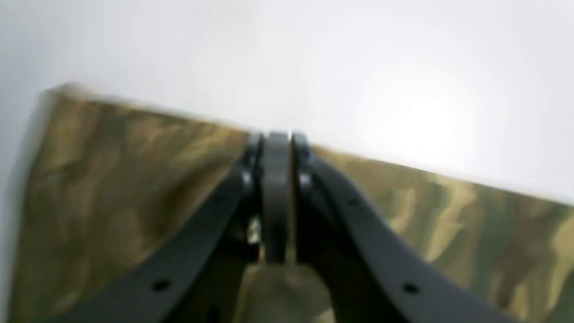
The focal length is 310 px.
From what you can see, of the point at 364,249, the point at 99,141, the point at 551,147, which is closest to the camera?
the point at 364,249

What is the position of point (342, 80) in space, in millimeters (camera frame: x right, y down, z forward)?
(36, -51, 201)

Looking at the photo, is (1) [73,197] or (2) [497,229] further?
(1) [73,197]

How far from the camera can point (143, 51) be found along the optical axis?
0.813ft

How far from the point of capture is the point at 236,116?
0.221 m

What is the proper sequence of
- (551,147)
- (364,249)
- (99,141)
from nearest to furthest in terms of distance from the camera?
(364,249) → (551,147) → (99,141)

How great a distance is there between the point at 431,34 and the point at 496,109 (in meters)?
0.058

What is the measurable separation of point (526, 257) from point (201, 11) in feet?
0.868

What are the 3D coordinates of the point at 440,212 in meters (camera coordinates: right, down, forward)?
(0.090, 0.030, 0.181)

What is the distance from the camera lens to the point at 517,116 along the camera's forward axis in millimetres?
173

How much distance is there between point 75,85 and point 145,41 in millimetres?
78

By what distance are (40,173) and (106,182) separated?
7.4cm

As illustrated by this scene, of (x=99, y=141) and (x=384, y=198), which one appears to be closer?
(x=384, y=198)

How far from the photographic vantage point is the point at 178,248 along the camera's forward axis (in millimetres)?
67

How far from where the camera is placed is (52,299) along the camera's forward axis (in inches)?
10.09

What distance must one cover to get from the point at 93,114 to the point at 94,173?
0.051 m

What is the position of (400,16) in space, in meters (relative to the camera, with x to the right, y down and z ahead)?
(0.070, -0.089, 0.195)

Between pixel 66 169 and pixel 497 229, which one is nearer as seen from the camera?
pixel 497 229

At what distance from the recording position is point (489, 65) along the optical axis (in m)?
0.179

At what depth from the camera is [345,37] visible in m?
0.203

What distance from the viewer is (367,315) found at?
63 millimetres

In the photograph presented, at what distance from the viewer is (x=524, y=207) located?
170 mm

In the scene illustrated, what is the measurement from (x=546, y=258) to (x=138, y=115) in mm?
288
